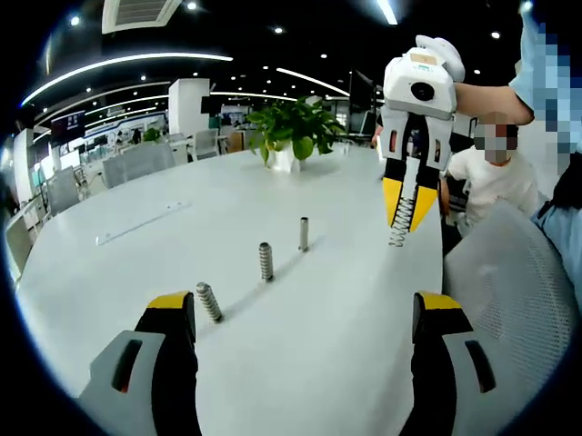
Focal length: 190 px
Query: Compared with the point at 264,327, is the point at 240,98 farther from the camera? Answer yes or no.
Result: Yes.
Query: Is the distance from the camera to the point at 252,180 smaller than the distance from the camera to the point at 309,264? Answer yes or no.
Result: No.
Query: Compare the depth of the point at 305,202 and the point at 300,370; which is closer to the camera? Reply in plain English.
Result: Of the point at 305,202 and the point at 300,370, the shallower in depth is the point at 300,370.
Query: What's the camera's distance to the point at 292,240? Reply in plain English.
Result: Relative to the camera, the point at 292,240 sits at a depth of 33.8 centimetres.
